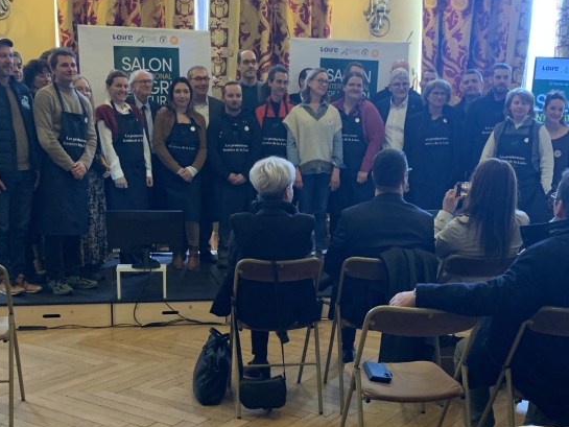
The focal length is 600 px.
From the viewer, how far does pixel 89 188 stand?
430 cm

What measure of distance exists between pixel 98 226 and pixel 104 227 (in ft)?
0.34

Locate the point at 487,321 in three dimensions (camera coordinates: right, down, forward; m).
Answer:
(0.73, 0.39, 2.17)

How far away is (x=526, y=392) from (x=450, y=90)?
332 cm

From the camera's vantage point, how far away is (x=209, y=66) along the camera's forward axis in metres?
5.30

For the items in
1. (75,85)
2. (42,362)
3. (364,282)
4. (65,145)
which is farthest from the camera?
(75,85)

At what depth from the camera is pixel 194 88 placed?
4.77 m

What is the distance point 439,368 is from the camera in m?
2.23

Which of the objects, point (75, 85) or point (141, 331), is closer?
point (141, 331)

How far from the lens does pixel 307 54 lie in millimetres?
5374

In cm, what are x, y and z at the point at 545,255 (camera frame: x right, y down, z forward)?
(79, 13, 180)

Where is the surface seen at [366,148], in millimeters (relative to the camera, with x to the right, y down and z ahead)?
(661, -519, 4794)

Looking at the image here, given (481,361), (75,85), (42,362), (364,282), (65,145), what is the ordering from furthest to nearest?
(75,85), (65,145), (42,362), (364,282), (481,361)

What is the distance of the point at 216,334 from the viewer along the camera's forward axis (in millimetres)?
2898

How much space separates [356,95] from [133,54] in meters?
1.97

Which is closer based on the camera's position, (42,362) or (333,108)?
(42,362)

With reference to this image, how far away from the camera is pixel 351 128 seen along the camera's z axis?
4.76 m

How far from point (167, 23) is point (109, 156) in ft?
7.27

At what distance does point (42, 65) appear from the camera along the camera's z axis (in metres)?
4.34

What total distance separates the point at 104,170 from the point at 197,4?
2.78m

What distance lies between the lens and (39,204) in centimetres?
395

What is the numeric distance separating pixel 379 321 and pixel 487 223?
0.99 meters

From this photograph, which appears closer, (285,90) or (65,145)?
(65,145)
